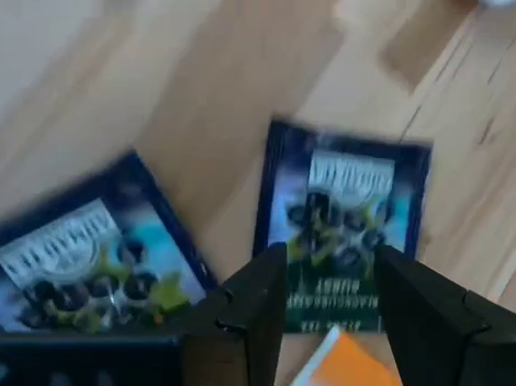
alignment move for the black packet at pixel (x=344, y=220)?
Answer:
Approximately 4 mm right and 4 mm up.
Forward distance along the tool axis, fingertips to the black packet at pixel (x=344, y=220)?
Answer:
Around 22 mm to go.
